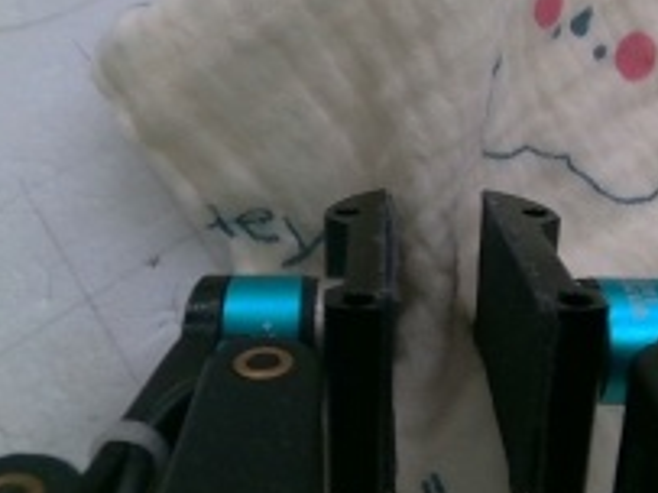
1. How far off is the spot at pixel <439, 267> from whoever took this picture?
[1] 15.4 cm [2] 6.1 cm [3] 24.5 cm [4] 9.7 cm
4
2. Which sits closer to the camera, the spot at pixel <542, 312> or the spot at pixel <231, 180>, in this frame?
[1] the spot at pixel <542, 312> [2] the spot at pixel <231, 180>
1
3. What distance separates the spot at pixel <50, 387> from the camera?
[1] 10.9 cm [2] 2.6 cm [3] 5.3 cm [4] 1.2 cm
1
